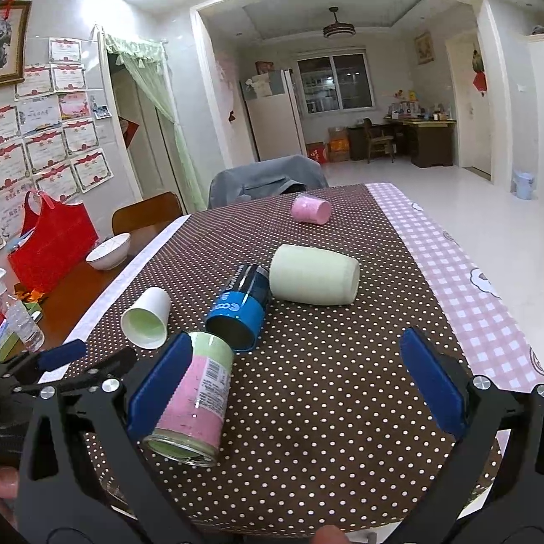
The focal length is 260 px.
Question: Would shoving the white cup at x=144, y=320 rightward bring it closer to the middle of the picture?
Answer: yes

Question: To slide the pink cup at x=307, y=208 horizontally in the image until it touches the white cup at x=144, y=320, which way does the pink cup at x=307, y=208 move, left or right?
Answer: left

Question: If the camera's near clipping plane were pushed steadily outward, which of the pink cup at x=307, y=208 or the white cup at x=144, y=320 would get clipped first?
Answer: the white cup

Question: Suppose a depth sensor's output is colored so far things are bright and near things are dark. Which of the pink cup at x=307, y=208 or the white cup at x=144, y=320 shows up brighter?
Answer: the pink cup

